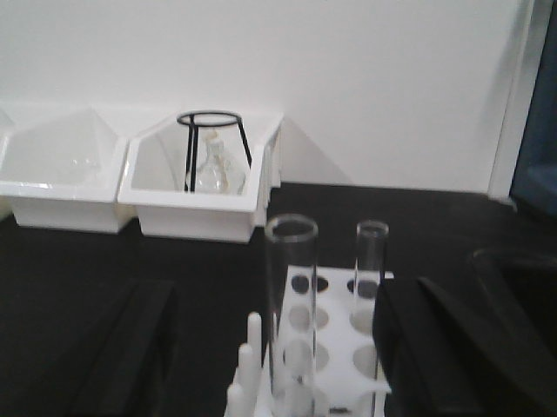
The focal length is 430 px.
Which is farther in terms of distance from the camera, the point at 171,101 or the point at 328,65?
the point at 171,101

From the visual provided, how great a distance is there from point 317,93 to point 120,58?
11.76 inches

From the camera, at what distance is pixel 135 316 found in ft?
0.301

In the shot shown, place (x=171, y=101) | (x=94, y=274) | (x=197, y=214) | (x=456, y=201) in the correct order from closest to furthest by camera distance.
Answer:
1. (x=94, y=274)
2. (x=197, y=214)
3. (x=456, y=201)
4. (x=171, y=101)

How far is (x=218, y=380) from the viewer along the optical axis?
1.009 feet

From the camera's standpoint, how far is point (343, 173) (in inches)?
26.42

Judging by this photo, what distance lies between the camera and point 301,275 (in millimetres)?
139

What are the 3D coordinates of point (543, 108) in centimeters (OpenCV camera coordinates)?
(34.7, -11.4, 57.0)

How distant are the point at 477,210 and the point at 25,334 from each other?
537 mm

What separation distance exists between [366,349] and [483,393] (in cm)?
13.4

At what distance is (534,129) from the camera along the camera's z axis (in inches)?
22.89

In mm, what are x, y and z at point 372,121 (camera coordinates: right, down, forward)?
(140, -109, 636)

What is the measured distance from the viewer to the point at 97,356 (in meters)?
0.079

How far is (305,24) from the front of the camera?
599 millimetres

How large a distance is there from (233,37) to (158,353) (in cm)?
58.8

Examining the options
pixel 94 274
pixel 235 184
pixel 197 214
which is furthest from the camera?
pixel 235 184

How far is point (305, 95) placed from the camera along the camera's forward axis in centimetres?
63.5

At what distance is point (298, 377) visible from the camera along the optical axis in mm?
177

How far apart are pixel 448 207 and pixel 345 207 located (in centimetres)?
14.1

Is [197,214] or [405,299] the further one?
[197,214]

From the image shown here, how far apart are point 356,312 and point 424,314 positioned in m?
0.130

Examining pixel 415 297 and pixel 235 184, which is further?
pixel 235 184

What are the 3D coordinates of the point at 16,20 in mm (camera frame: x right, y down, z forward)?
(-390, -263, 651)
